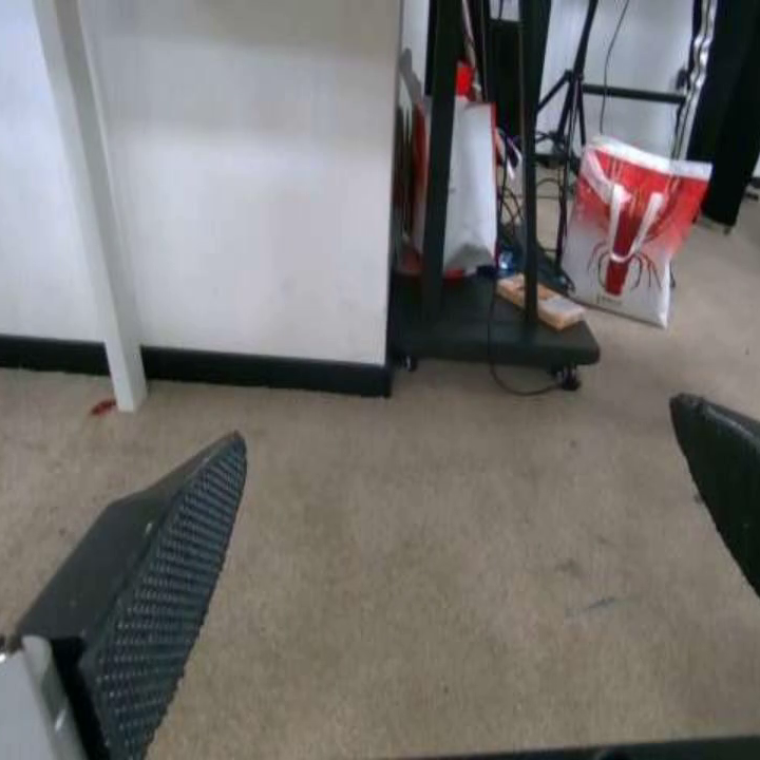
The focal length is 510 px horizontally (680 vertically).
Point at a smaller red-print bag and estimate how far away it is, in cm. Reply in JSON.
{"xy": [634, 233], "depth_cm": 123.8}
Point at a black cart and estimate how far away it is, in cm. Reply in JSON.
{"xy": [487, 318], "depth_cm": 105.6}
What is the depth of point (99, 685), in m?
0.07
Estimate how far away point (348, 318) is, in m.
0.89
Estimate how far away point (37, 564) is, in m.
0.61
